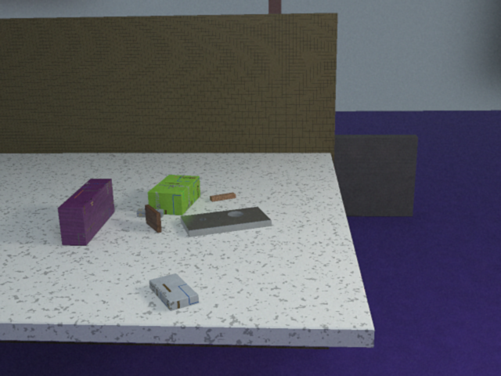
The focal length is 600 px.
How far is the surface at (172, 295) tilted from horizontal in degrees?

0

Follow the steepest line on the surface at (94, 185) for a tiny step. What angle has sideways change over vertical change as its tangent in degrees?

90

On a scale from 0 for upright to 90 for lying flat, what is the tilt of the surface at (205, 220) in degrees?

87

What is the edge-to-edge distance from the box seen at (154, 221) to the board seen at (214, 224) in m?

0.04

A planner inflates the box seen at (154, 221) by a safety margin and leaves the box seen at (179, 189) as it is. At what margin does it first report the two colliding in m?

0.05

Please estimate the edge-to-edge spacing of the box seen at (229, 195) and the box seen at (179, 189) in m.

0.03

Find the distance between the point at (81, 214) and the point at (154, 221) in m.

0.14

